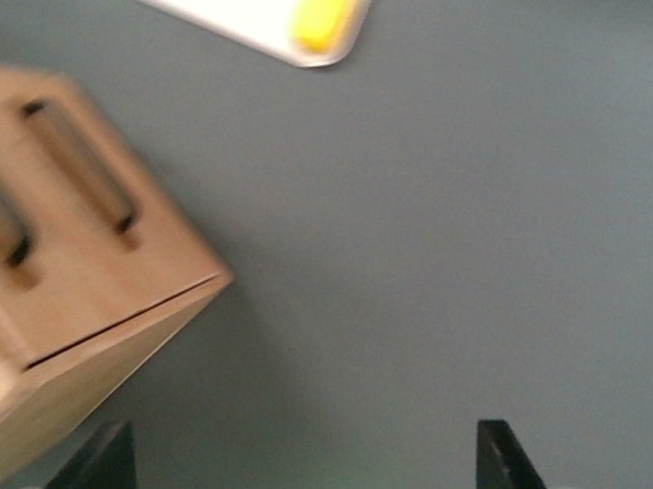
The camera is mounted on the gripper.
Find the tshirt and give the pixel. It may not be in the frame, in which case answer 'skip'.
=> skip
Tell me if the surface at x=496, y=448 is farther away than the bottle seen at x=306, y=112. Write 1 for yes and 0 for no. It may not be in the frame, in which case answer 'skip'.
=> skip
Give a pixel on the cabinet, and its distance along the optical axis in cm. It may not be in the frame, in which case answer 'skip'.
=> x=11, y=397, 40.4 centimeters
